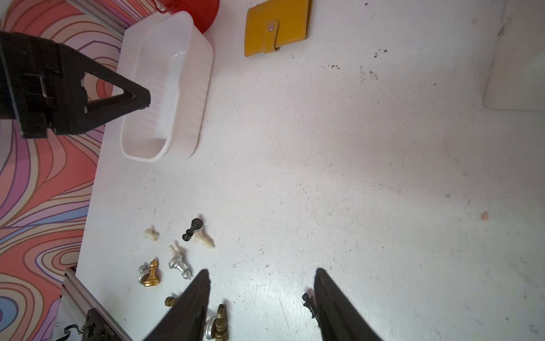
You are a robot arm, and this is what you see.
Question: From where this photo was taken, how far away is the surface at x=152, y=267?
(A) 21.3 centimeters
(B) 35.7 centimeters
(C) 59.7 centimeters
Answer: B

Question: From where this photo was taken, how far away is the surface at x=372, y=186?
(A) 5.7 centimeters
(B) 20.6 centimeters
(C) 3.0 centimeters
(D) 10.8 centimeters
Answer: B

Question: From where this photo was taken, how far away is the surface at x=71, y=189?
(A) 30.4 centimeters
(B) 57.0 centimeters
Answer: B

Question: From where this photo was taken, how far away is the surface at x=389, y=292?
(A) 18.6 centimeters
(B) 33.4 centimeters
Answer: A

